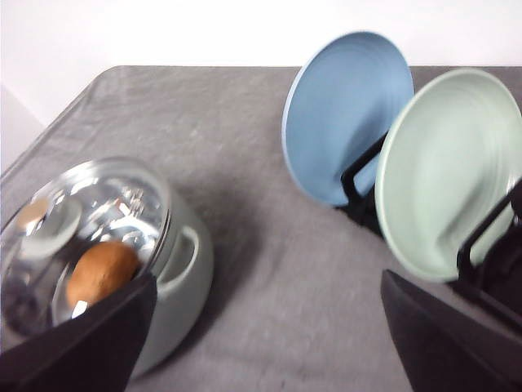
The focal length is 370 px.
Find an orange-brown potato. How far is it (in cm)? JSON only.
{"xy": [106, 267], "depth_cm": 43.3}
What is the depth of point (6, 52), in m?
1.190
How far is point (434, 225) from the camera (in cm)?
38.8
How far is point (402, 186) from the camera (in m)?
0.352
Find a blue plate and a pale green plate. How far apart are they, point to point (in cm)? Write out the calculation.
Blue plate: pixel (347, 95), depth ≈ 45.0 cm
Pale green plate: pixel (450, 161), depth ≈ 38.4 cm
Difference in the image plane ≈ 12.6 cm
Depth difference = 45.0 - 38.4 = 6.6 cm
Straight-line distance = √(difference in the image plane² + depth difference²) = √(12.6² + 6.6²) = 14.2 cm
